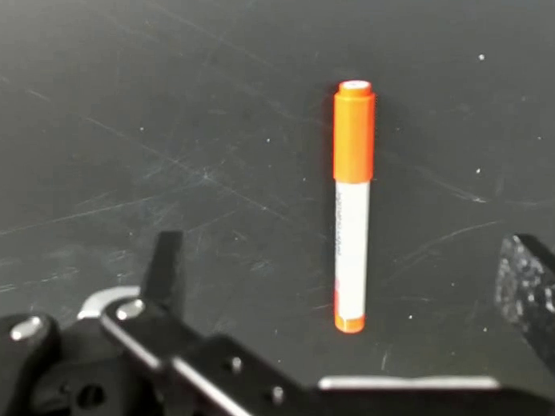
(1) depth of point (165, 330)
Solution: About 11 centimetres
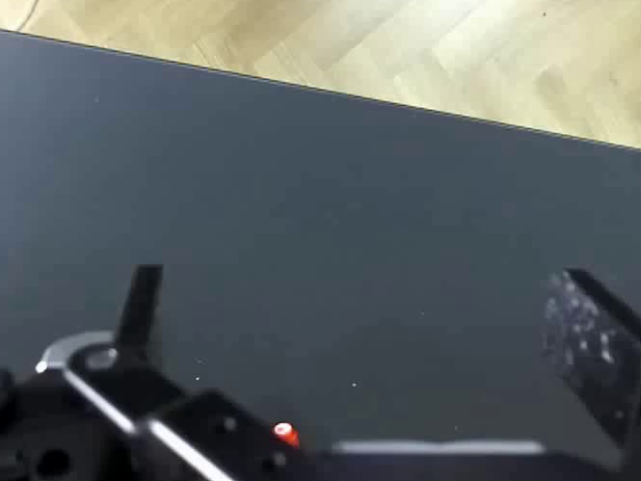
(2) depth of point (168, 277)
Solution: About 47 centimetres
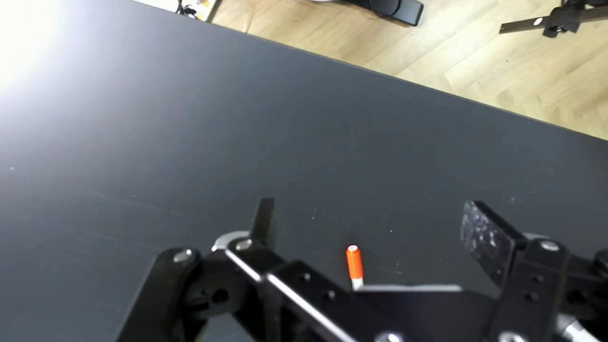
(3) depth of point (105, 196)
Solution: About 45 centimetres
